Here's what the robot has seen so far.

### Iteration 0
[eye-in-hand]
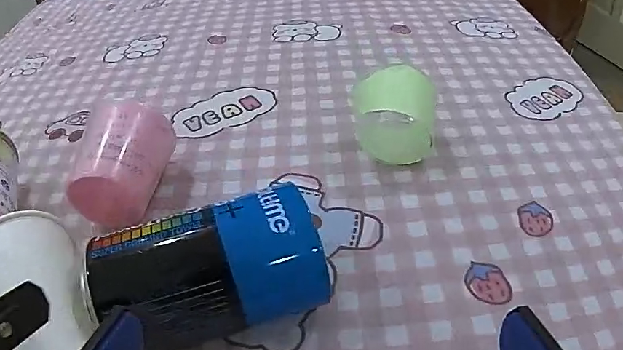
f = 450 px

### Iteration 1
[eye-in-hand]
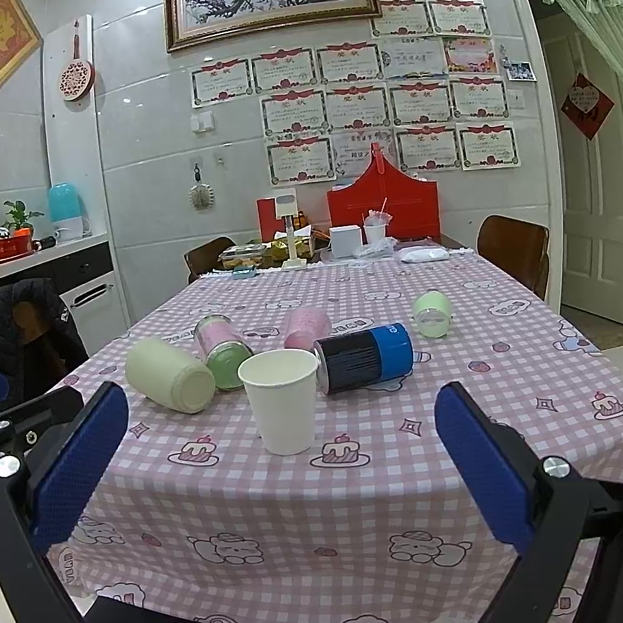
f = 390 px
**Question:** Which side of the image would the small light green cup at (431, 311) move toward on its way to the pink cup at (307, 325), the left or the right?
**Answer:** left

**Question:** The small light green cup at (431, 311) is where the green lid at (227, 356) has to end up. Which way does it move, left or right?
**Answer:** right

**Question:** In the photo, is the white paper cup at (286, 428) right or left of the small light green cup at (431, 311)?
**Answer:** left

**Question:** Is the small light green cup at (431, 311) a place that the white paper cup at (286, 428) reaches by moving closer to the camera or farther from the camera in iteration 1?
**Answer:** farther

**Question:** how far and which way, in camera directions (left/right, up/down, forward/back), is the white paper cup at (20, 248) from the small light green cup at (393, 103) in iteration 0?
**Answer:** left by 199mm, then down by 86mm, then back by 102mm

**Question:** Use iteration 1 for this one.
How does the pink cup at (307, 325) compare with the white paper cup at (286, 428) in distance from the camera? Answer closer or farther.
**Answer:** farther

